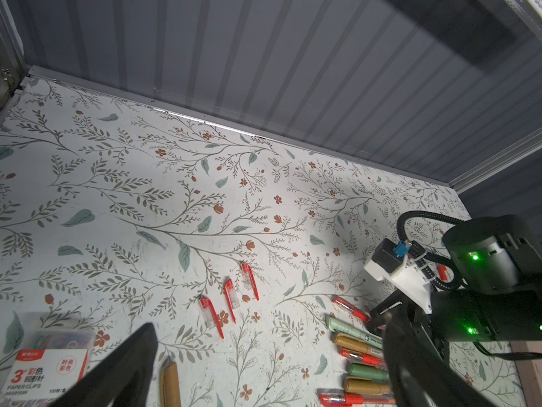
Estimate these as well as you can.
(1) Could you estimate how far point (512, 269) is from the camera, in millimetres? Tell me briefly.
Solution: Relative to the camera, point (512, 269) sits at a depth of 224 millimetres.
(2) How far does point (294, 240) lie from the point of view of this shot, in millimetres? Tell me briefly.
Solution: The estimated depth of point (294, 240) from the camera is 397 millimetres.
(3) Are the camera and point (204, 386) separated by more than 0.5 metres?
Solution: No
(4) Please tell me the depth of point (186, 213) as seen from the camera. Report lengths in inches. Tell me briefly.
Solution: From the lens, point (186, 213) is about 13.2 inches away.
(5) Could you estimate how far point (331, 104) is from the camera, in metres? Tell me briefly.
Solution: The distance from the camera to point (331, 104) is 0.505 metres.
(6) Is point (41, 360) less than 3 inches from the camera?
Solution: No
